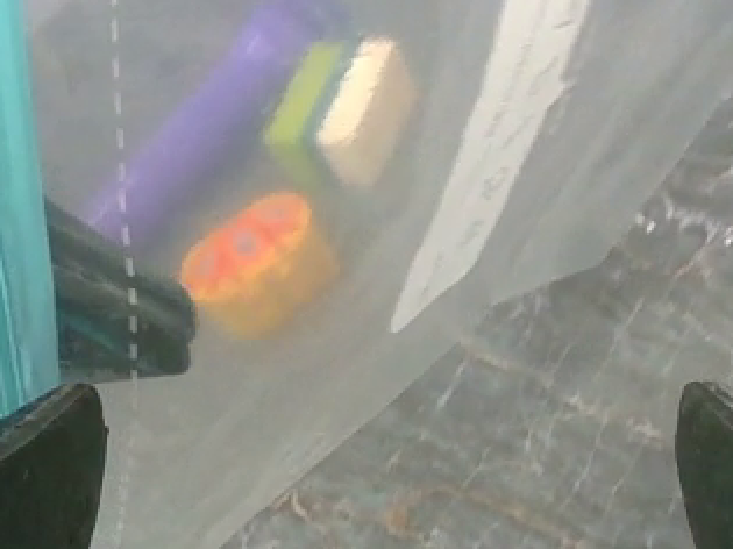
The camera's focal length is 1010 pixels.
Operator: How far off is point [727, 310] from whoever took this picture? Measure in mm.
Robot: About 363 mm
Operator: Where along the depth axis is point [487, 336], counting from the camera? Measure in mm.
Robot: About 398 mm
Operator: I want to know how far point [727, 310] is from point [554, 361]. Measure in mm.
Robot: About 66 mm
Operator: Point [715, 177]: less than 1000 mm from camera?
Robot: Yep
Operator: Work out how far point [715, 177] is from point [671, 205]. Measure in mm.
Robot: About 21 mm
